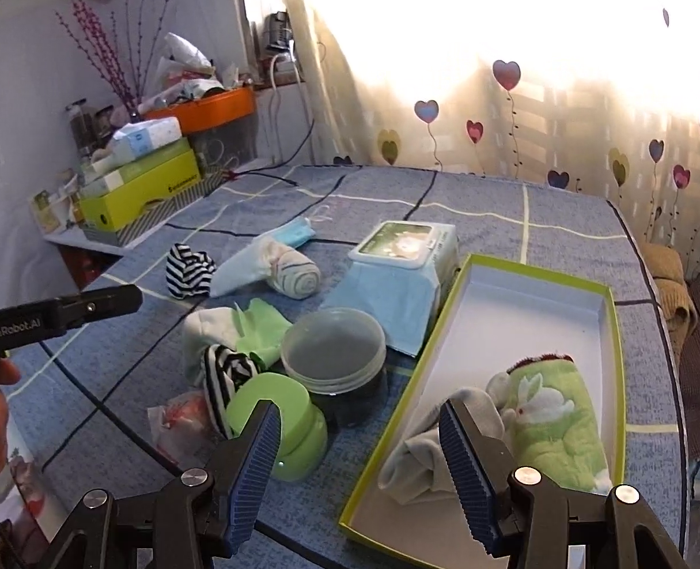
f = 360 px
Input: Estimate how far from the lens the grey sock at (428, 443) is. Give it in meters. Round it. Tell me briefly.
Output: 0.17 meters or so.
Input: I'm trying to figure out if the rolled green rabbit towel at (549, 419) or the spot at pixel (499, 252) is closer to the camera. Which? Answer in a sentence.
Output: The rolled green rabbit towel at (549, 419) is closer.
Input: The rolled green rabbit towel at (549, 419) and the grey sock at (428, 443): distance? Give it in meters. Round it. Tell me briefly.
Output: ~0.09 meters
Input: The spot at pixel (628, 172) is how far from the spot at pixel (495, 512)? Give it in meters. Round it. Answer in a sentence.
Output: It's about 0.73 meters.
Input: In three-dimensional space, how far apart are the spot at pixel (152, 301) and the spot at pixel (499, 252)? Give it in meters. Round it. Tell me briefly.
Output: 0.44 meters or so.
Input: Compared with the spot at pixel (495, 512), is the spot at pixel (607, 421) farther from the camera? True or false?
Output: True.
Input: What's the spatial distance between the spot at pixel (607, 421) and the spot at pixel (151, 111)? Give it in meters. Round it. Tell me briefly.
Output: 1.06 meters
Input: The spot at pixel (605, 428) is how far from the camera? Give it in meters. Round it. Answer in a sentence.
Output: That's 0.19 meters.
